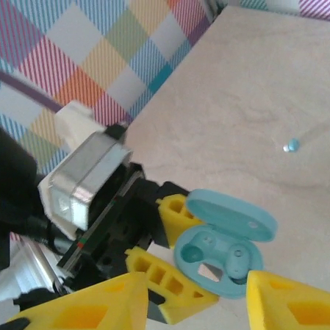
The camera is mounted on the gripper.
How far is the loose earbud @ (292, 145) laterally from where the fingertips are? right: 6.6 in
Given the gripper's current pointing direction, how far ahead of the fingertips is the loose earbud @ (292, 145)? ~15.7 in
